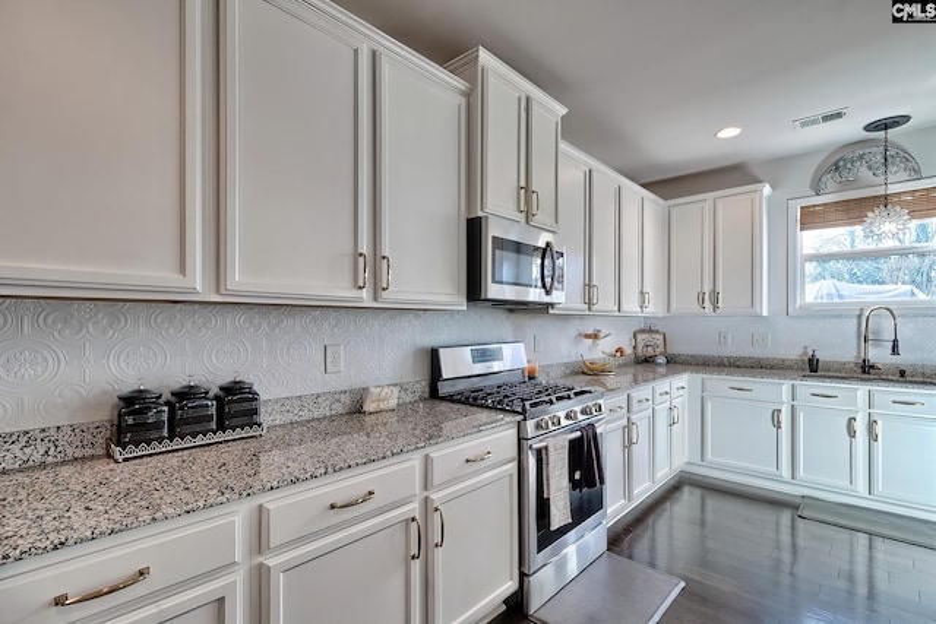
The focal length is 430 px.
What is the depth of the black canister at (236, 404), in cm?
150.1
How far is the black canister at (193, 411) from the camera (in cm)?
139.6
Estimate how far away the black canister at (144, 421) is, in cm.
129.7
